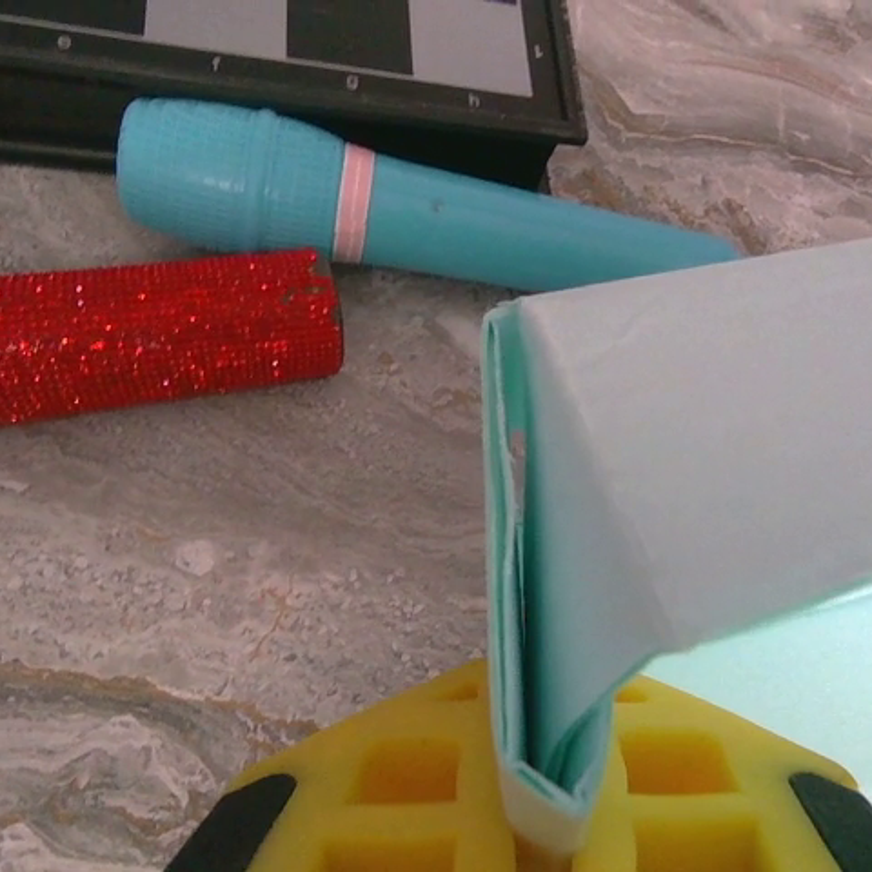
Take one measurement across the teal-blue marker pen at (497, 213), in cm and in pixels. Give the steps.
True size ≈ 20.2 cm
Edges: (117, 163), (731, 245)
Size in pixels = √((731 - 117)² + (245 - 163)²) = 619 px
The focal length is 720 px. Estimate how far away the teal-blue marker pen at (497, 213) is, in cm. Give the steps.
Distance from the camera = focal length · true size / size in pixels = 720 · 20.2 / 619 = 23.5 cm
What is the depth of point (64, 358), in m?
0.178
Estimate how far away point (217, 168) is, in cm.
20.1
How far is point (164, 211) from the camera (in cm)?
20.5
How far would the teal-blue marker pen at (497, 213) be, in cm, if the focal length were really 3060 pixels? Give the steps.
Distance from the camera = focal length · true size / size in pixels = 3060 · 20.2 / 619 = 99.9 cm
